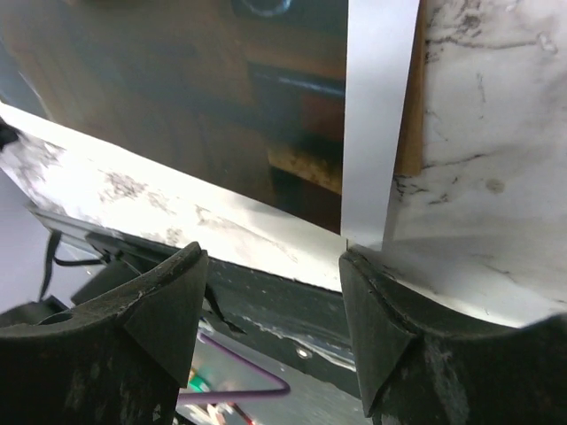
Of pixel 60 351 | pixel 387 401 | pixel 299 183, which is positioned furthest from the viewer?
pixel 299 183

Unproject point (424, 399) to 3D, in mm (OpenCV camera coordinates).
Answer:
(25, 34, 63)

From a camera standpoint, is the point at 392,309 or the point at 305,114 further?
the point at 305,114

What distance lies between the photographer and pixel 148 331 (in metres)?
0.087

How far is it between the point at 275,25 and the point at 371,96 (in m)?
0.032

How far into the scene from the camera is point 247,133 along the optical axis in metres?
0.128

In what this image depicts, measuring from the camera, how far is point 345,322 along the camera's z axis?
19.0cm

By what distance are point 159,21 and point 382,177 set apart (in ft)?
0.294

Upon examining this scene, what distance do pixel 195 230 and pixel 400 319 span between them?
0.542 ft

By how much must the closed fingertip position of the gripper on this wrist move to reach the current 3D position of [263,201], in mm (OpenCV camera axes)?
(-4, -25, 4)

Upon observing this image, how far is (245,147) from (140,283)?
62mm

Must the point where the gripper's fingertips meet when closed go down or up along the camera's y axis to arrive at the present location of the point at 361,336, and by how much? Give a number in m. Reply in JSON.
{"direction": "down", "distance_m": 0.018}

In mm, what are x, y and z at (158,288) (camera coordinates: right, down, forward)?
(-37, 21, 101)

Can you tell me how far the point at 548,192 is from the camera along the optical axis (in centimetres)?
8.4

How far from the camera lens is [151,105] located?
0.492 ft

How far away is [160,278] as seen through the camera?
4.28 inches

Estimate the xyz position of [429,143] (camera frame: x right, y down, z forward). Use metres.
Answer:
(0.039, -0.019, 0.093)

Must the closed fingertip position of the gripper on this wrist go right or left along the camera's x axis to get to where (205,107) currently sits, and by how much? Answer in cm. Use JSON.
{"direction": "left", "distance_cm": 2.5}

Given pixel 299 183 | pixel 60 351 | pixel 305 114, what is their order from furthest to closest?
pixel 299 183 > pixel 305 114 > pixel 60 351

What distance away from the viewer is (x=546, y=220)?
0.292 ft

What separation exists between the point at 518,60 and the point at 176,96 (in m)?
0.113

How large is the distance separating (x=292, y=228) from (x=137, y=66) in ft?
0.302

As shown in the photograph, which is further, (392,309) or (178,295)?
(178,295)

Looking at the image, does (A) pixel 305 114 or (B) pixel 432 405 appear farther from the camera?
(A) pixel 305 114

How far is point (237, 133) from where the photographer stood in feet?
0.429

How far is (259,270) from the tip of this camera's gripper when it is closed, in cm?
6.1

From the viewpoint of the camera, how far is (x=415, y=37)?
0.077m
